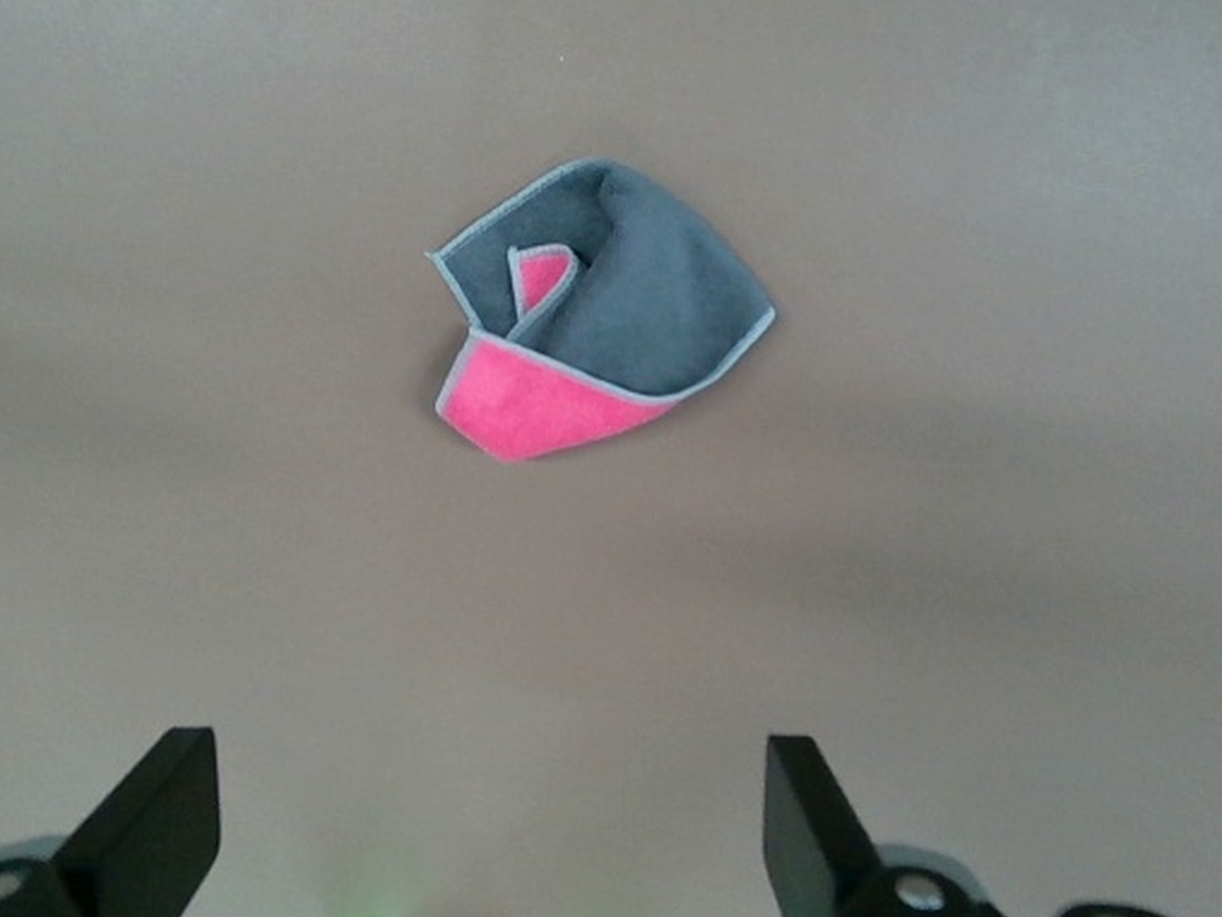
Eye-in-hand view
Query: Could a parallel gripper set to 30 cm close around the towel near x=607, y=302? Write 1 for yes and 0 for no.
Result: 1
